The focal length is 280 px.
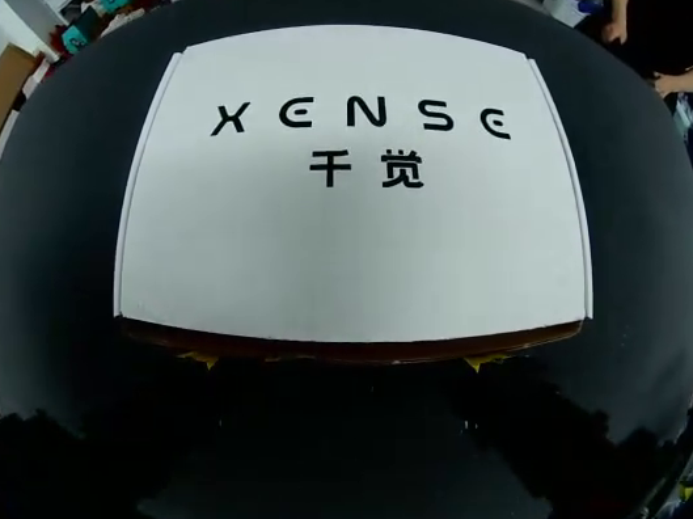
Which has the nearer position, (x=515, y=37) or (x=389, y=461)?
(x=389, y=461)

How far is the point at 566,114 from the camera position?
136mm

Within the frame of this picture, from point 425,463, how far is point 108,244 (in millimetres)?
222

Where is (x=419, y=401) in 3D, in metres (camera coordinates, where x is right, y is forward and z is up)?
(0.035, 0.116, -0.068)

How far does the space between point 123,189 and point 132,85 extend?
4.04 inches

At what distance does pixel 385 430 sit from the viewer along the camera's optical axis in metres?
0.12

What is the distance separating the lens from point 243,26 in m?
0.14

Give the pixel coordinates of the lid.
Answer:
(355, 186)

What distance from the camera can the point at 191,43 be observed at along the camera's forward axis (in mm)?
144

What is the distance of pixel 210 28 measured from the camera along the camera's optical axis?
0.15 metres

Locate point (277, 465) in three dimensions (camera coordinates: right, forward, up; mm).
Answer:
(-35, 109, -106)

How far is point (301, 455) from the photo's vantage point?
11.2cm

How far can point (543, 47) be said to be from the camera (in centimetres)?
14.5

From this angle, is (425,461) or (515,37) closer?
(425,461)

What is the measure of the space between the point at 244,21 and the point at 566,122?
0.26m

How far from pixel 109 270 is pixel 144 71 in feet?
0.54

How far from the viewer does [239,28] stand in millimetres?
144
